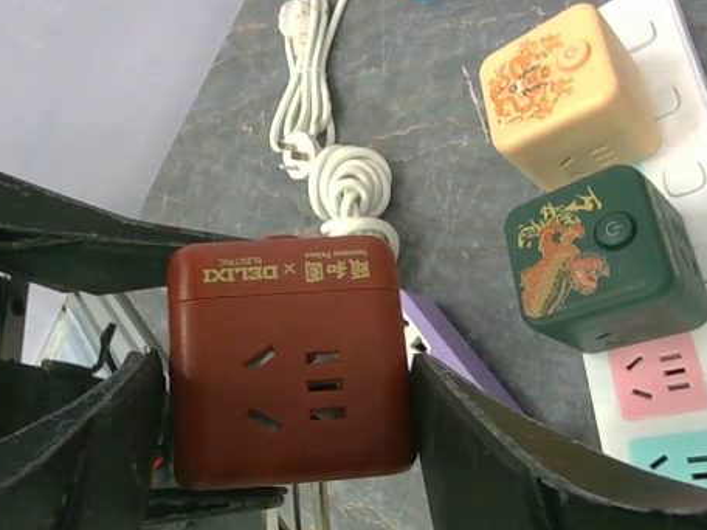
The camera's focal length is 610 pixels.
Tell me which of the spot at pixel x=199, y=478 and the spot at pixel x=382, y=84 sits nearer to the lens. Answer in a sentence.
Between the spot at pixel x=199, y=478 and the spot at pixel x=382, y=84, the one closer to the camera is the spot at pixel x=199, y=478.
Tell me which of the spot at pixel x=658, y=228 and the spot at pixel x=619, y=371 sits nearer to the lens. Answer in a sentence.
Between the spot at pixel x=658, y=228 and the spot at pixel x=619, y=371, the one closer to the camera is the spot at pixel x=658, y=228.
How far would I have to move to get from the spot at pixel x=619, y=371 to the spot at pixel x=633, y=324 in a straight line? Answer in a sentence.
The spot at pixel x=619, y=371 and the spot at pixel x=633, y=324 sit about 0.039 m from each other.
